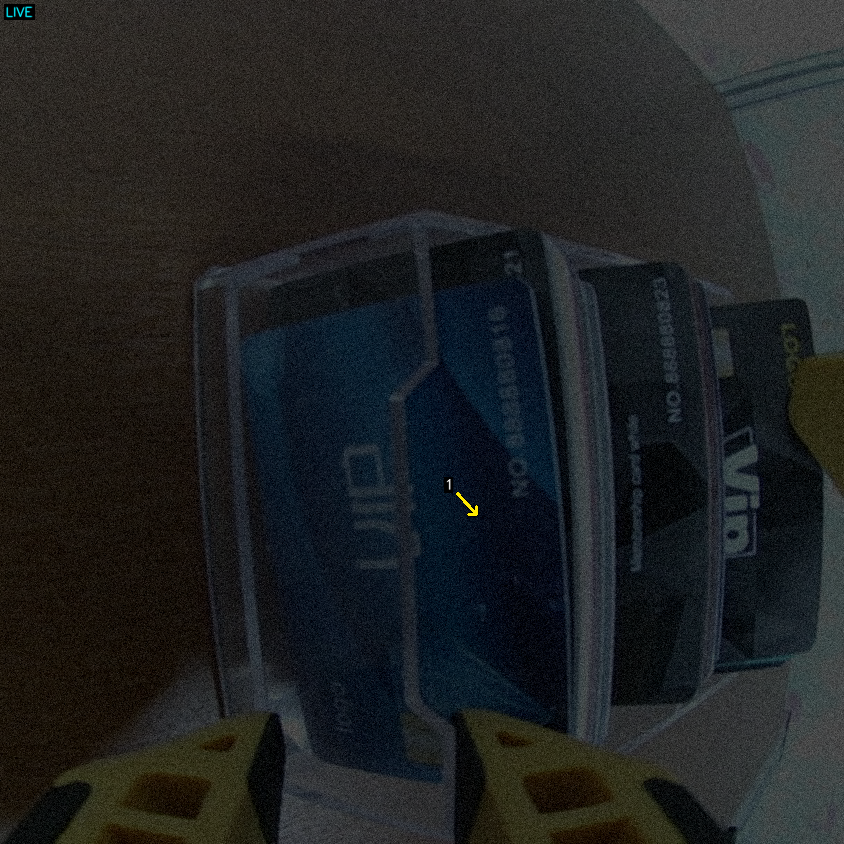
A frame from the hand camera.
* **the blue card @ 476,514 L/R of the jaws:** right
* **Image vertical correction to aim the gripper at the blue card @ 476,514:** up
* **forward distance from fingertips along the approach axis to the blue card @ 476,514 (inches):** 0.2
